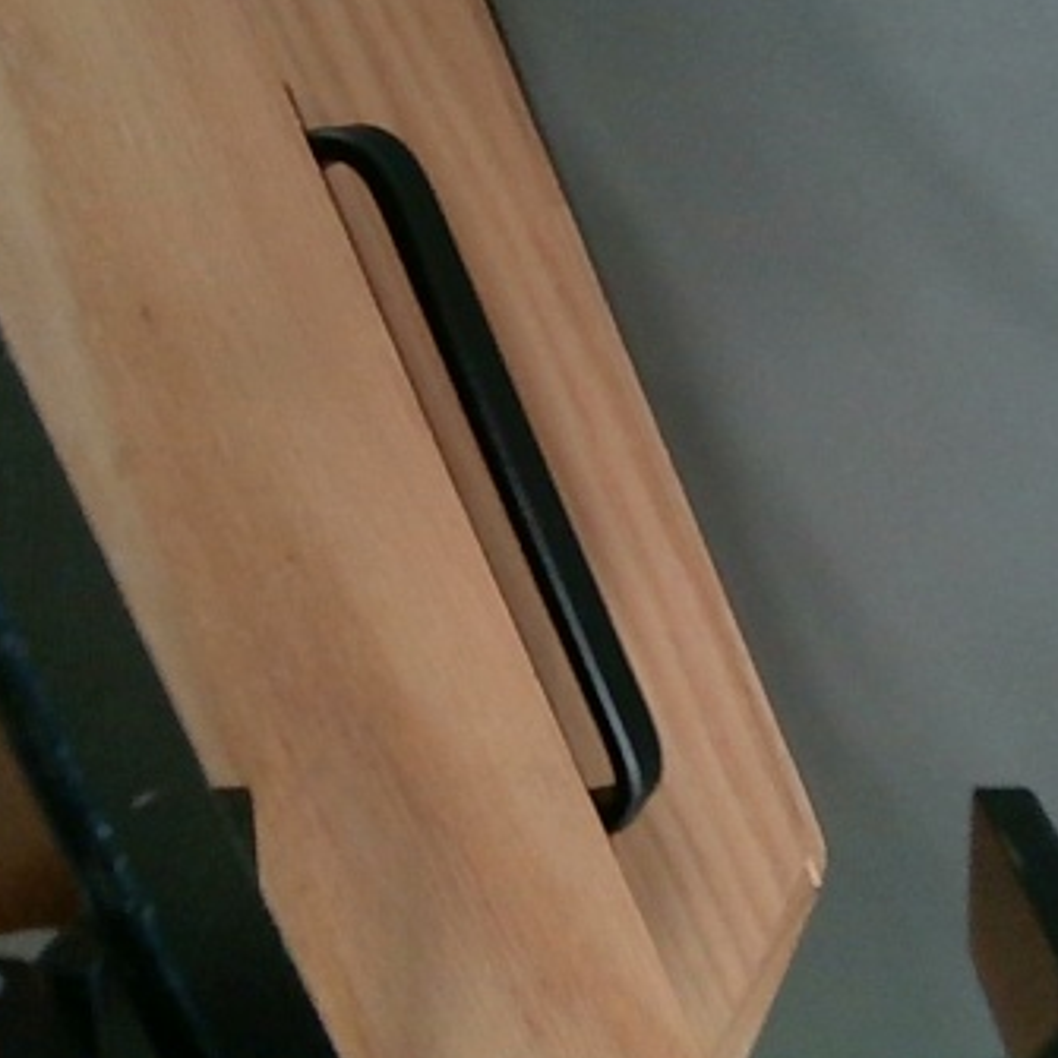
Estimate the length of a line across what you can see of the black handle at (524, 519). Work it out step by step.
Physical size ≈ 16.2 cm
Edges: (354, 127), (646, 799)
Apparent size = sqrt((646 - 354)^2 + (799 - 127)^2) = 733 px
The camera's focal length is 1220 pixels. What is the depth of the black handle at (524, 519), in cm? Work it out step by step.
Depth = focal length * physical size / apparent size = 1220 * 16.2 / 733 = 27.0 cm
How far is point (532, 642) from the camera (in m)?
0.277
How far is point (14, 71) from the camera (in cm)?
15.3
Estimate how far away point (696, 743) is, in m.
0.355
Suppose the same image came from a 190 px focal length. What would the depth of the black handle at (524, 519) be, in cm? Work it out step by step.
Depth = focal length * physical size / apparent size = 190 * 16.2 / 733 = 4.2 cm
